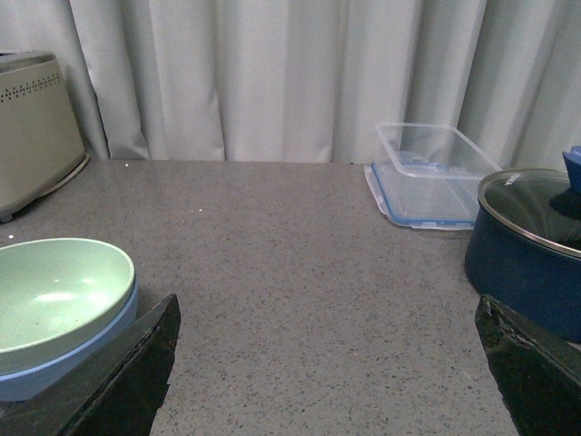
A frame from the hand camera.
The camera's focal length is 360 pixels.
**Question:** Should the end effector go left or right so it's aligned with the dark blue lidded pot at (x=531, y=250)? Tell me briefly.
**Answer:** Right for the dark blue lidded pot at (x=531, y=250).

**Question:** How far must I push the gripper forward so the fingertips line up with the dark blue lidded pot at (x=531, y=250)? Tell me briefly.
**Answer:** 16.9 cm forward.

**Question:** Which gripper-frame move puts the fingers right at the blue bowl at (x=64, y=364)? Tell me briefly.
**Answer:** Roughly 15.3 cm left, 12.3 cm down and 7.6 cm forward.

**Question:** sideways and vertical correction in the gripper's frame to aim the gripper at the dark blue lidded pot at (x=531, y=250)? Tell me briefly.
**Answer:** You'd move 19.0 cm right and 9.8 cm down.

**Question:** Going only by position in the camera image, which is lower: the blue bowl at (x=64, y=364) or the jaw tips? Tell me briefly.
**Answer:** In the camera image, the blue bowl at (x=64, y=364) appears lower than the jaw tips.

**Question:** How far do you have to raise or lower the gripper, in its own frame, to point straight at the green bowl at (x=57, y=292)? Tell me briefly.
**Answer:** Move 14.9 cm down.

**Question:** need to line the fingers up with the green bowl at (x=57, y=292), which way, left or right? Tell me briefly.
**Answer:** Left!

